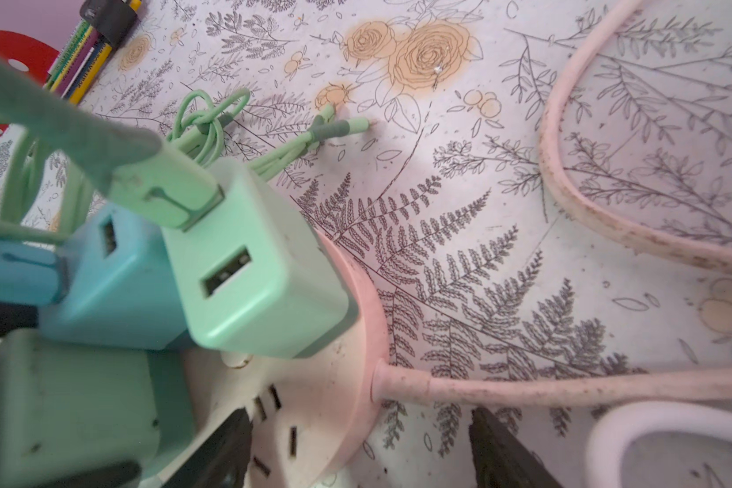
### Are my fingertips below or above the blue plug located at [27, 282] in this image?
The fingertips appear below the blue plug located at [27, 282] in the image.

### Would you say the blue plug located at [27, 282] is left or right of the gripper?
Left, no doubt.

